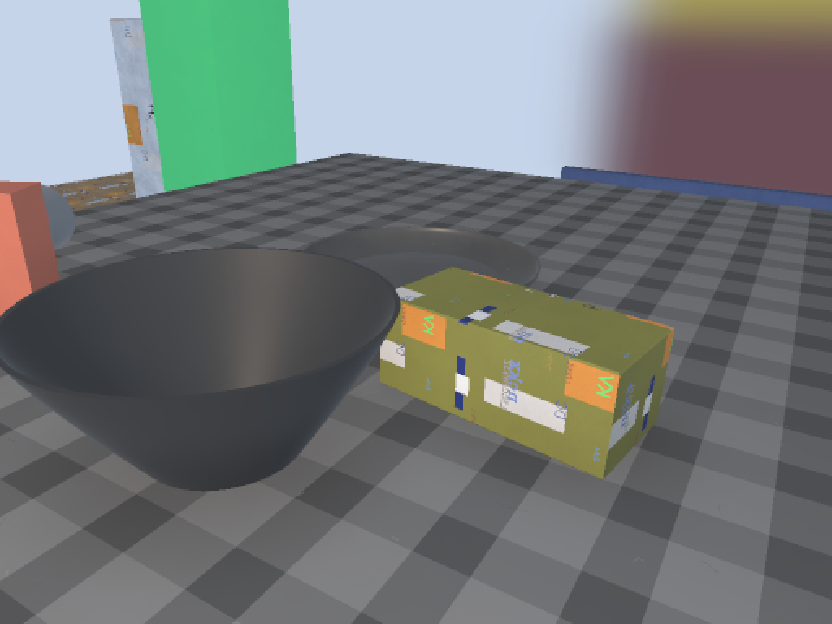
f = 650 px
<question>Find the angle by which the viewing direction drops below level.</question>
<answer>about 23 deg</answer>
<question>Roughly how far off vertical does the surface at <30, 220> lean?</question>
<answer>about 0 deg</answer>
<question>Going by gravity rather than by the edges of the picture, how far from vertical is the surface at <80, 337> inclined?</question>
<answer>about 32 deg</answer>
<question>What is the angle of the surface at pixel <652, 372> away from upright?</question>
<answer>about 0 deg</answer>
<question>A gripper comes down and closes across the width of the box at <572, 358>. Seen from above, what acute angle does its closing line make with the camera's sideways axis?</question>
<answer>about 51 deg</answer>
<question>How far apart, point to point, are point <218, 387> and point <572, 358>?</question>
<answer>about 15.4 cm</answer>
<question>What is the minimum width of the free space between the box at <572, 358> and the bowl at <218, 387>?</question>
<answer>about 1.3 cm</answer>
